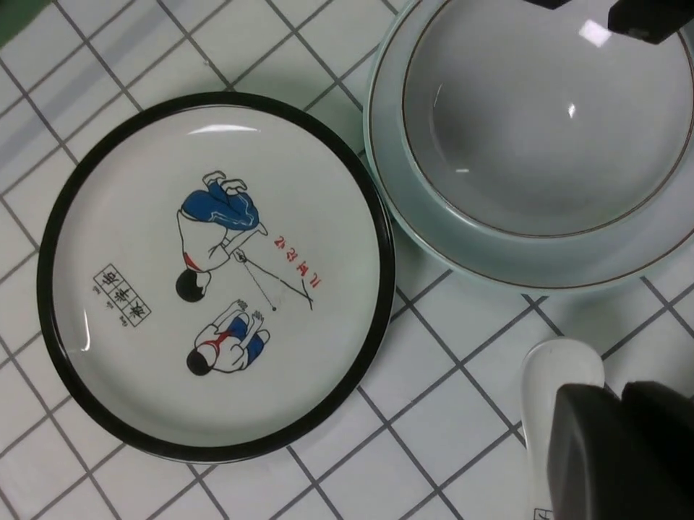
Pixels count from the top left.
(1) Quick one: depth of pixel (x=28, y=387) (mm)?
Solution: 360 mm
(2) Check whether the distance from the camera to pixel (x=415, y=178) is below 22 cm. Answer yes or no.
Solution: no
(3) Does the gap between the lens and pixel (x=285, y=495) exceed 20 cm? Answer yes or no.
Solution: yes
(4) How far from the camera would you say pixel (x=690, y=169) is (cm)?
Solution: 30.8 cm
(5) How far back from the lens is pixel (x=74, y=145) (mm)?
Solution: 375 mm
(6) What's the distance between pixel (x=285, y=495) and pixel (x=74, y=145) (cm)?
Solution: 22.6 cm
